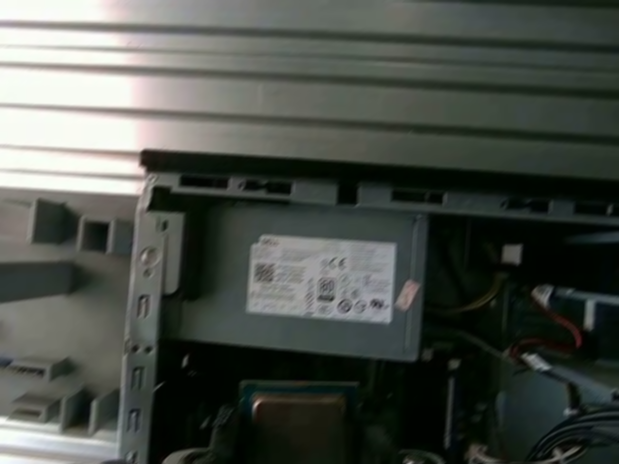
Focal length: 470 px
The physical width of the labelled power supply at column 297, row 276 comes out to 8 cm.
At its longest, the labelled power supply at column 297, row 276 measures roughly 13 cm.
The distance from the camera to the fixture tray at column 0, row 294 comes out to 32 cm.
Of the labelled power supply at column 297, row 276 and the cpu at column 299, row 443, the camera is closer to the cpu.
